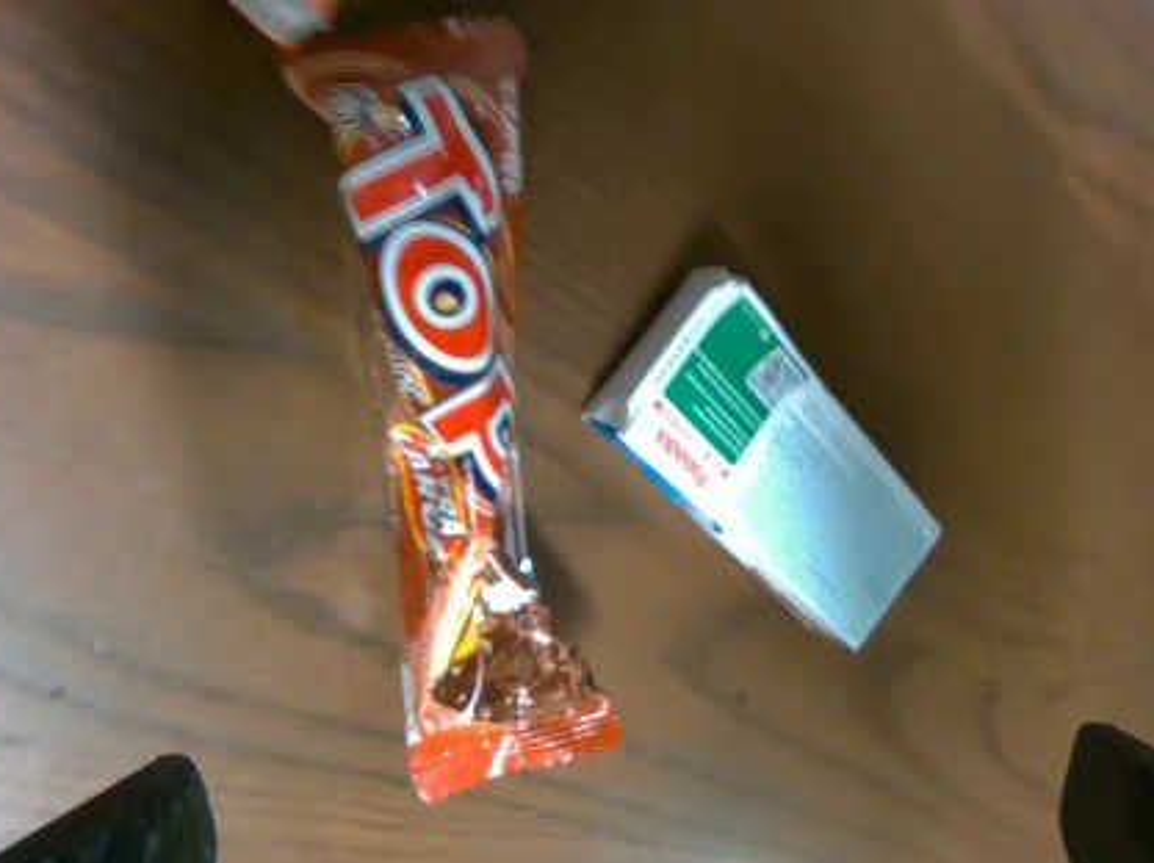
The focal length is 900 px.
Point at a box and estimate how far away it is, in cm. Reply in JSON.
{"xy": [715, 402], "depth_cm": 23.7}
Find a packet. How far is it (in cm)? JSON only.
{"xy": [413, 87], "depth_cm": 17.8}
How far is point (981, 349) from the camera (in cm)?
32.6
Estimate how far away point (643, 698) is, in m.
0.28
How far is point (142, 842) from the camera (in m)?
0.09
